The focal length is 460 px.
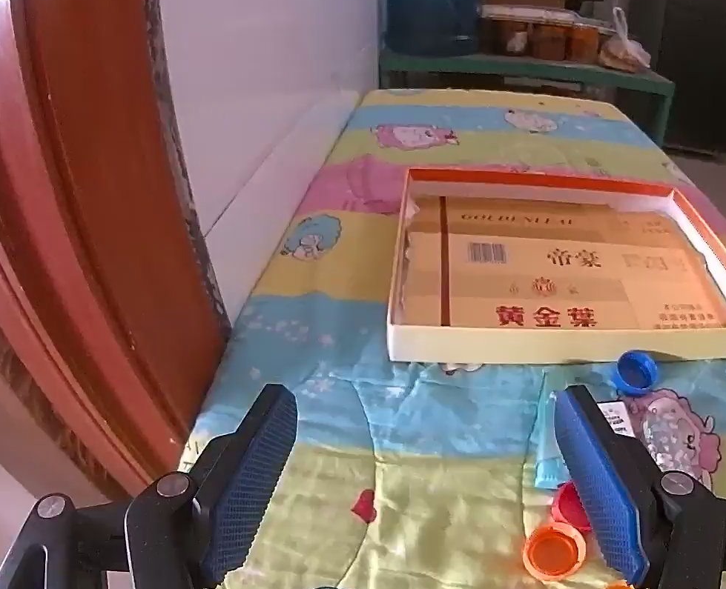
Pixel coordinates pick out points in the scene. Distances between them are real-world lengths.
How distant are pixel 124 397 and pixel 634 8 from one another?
2.464 meters

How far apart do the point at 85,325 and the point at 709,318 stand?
0.438 metres

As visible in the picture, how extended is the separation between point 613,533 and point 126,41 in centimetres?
25.5

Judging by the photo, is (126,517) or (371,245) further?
(371,245)

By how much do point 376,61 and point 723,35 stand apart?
1.835 metres

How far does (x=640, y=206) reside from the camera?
0.424 metres

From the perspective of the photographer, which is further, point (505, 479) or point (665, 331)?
point (665, 331)

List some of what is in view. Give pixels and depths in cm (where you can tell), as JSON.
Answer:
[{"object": "cartoon-print cloth", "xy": [437, 430], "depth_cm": 25.6}, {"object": "red cap", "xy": [569, 504]}, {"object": "blue bottle cap", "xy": [636, 370], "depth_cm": 26.5}]

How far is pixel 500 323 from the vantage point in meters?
0.317

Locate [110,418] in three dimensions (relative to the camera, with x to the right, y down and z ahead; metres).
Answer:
(-0.169, 0.083, 0.264)

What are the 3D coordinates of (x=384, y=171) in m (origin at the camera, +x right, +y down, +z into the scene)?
(0.023, -0.141, 0.516)

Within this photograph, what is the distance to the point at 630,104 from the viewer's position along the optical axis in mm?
1971

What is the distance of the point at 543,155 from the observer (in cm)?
54.6

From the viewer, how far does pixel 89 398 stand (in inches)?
9.75

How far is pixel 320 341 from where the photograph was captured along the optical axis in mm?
316

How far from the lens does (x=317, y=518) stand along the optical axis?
0.218 metres

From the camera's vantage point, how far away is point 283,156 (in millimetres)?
421

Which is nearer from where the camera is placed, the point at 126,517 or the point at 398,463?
the point at 126,517
